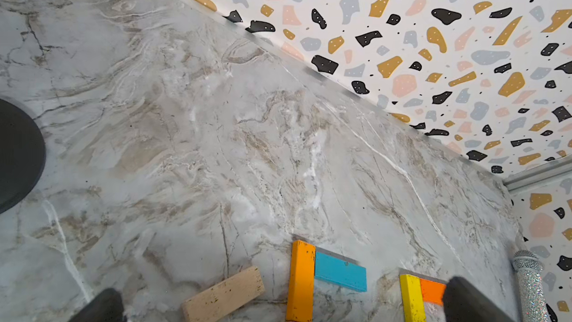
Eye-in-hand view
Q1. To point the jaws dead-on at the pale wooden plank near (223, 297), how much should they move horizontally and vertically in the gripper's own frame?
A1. Left 5.2 centimeters, then down 21.0 centimeters

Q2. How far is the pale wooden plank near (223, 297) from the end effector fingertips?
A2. About 26.5 centimeters

